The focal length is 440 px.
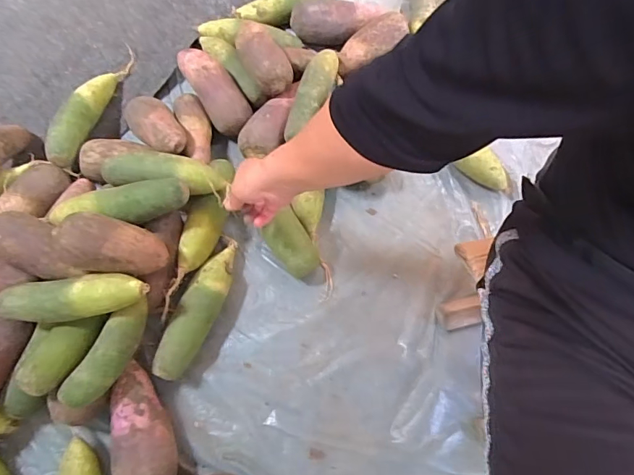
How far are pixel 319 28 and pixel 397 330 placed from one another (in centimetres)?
55.3

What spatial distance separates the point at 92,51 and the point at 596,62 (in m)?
0.924

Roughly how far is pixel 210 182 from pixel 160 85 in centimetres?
29.8

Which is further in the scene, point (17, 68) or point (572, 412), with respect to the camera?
point (17, 68)

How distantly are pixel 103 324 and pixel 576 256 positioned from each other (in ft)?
1.833

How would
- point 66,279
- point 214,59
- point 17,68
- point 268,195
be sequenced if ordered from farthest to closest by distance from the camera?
point 17,68 > point 214,59 > point 66,279 > point 268,195

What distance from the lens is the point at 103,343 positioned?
1.811ft

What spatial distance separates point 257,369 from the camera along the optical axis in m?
0.633

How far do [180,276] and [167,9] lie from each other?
0.583m

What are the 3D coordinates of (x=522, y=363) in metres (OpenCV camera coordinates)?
(0.155, 0.095, 0.327)

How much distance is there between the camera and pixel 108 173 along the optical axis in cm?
64.3

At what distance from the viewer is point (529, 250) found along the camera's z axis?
13.96 inches

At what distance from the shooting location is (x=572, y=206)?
0.317 meters

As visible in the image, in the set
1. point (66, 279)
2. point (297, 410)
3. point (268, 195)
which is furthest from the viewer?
point (297, 410)

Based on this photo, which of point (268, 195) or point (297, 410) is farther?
point (297, 410)

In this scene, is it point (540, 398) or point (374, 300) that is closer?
point (540, 398)

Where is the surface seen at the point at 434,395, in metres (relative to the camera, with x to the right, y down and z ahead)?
(0.164, 0.220, 0.605)

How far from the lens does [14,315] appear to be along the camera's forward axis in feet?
1.828

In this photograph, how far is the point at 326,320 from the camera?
65.5 cm

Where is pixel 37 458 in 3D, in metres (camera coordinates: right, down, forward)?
(-0.382, 0.302, 0.594)

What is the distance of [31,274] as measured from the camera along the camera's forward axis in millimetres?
588

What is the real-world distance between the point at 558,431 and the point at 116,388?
20.34 inches

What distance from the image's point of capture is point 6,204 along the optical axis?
63.4cm
